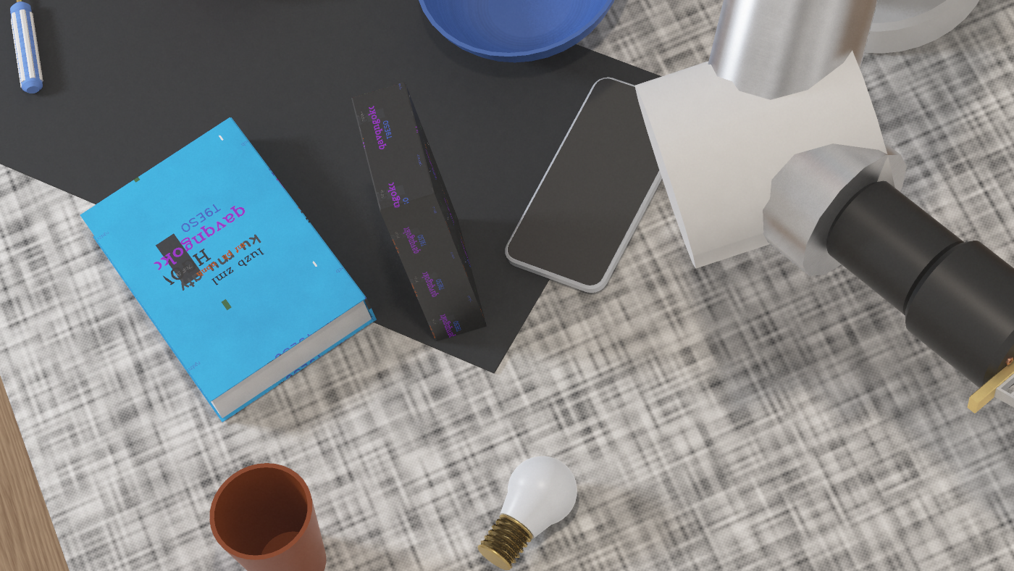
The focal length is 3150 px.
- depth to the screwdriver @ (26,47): 2.22 meters
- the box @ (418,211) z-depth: 1.93 meters
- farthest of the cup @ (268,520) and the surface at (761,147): the cup @ (268,520)
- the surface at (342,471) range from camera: 2.04 meters
